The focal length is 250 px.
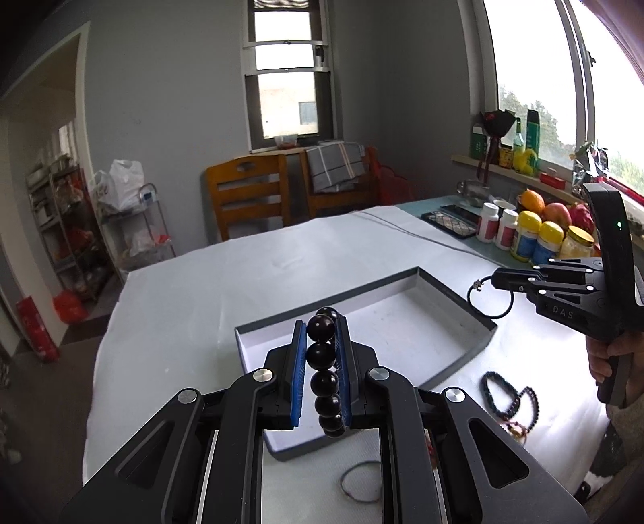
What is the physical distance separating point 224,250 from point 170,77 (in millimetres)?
1077

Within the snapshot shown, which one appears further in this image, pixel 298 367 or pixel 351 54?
pixel 351 54

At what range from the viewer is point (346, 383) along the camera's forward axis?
0.072m

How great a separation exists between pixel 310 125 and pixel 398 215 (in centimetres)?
99.2

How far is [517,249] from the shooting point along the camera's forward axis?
436 millimetres

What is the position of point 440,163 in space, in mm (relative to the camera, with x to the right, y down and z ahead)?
(607, -525, 1091)

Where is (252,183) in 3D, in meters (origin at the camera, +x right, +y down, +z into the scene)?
(-0.361, -0.432, 1.212)

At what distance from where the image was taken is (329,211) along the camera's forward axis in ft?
4.296

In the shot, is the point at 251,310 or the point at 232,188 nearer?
the point at 251,310

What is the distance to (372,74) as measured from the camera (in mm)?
1152

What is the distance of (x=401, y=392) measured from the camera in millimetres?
63

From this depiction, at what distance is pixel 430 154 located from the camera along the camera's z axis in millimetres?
1126

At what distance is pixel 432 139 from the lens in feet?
3.524

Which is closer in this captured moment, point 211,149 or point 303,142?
point 211,149

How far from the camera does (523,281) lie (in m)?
0.176

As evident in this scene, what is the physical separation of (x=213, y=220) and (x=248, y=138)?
0.487 meters

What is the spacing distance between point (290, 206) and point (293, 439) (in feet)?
3.924

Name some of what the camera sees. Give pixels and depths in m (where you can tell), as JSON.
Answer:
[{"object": "white-covered table", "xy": [241, 274], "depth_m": 0.476}, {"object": "dark round-bead bracelet", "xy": [323, 378]}, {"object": "shallow grey cardboard box", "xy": [455, 306], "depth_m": 0.322}]
